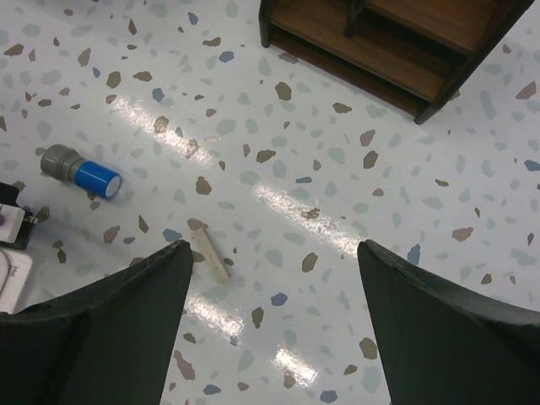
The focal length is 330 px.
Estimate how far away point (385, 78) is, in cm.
30.1
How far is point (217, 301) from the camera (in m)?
0.318
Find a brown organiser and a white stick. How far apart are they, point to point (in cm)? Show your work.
Brown organiser: pixel (407, 51), depth ≈ 29.9 cm
White stick: pixel (201, 238), depth ≈ 30.6 cm
Offset in the image plane ≈ 25.4 cm
Depth offset = 30.6 - 29.9 = 0.7 cm
Straight-line distance = √(offset in the image plane² + depth offset²) = √(25.4² + 0.7²) = 25.4 cm
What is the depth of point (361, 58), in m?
0.299
